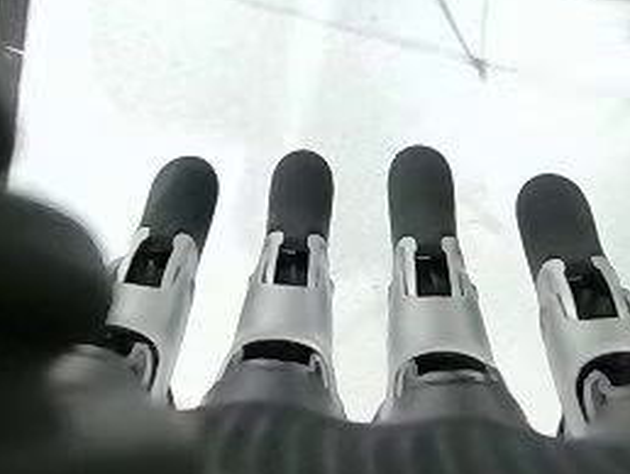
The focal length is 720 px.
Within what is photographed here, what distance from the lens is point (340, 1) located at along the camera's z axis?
1.733 feet

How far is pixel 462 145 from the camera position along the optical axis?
0.536 metres

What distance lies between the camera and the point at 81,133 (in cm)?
56.7

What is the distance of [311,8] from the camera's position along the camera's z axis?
20.93 inches

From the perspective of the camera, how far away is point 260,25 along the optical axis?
1.757ft
